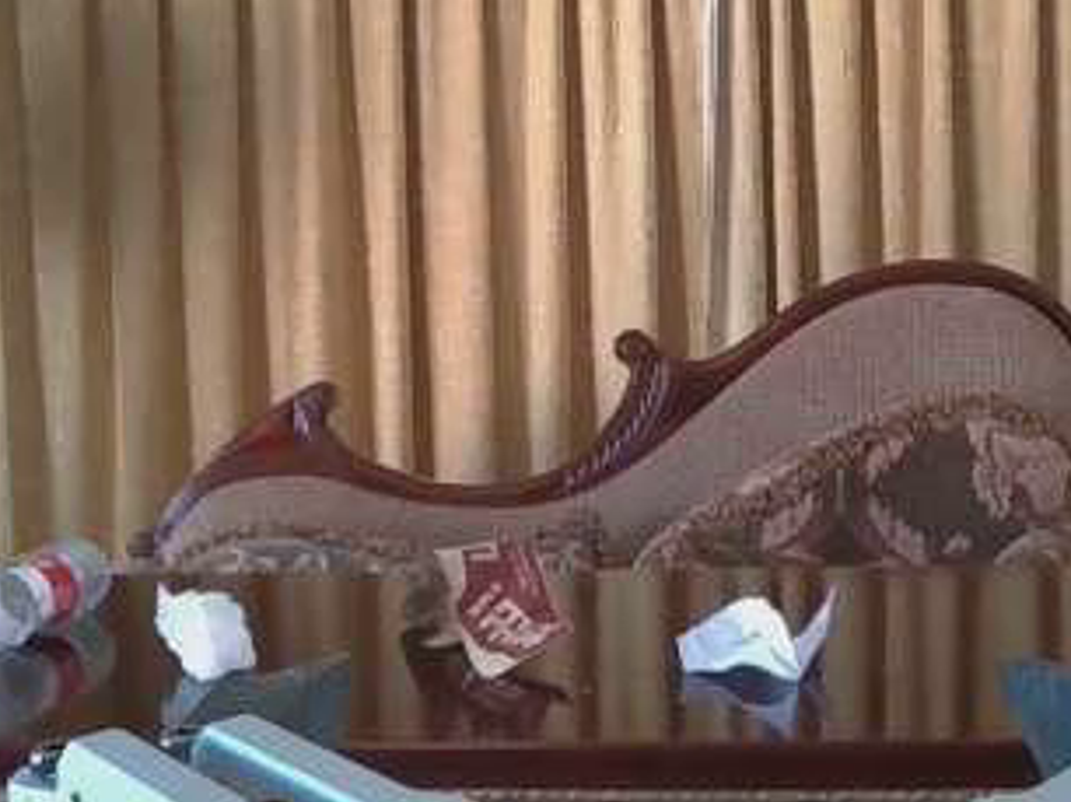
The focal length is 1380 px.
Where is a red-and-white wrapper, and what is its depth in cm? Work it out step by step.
Pixel: (502, 611)
Edge pixels: (450, 622), (545, 577)
Span in the image = sqrt((545 - 450)**2 + (622 - 577)**2) = 105 px
Physical span ~ 7.3 cm
Distance from the camera = focal length * physical span / span in the image = 1380 * 7.3 / 105 = 95.9 cm
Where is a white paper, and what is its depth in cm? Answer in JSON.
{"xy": [197, 621], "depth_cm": 91.7}
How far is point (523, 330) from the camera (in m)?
2.962
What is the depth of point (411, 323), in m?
2.965
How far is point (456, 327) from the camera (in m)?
2.934
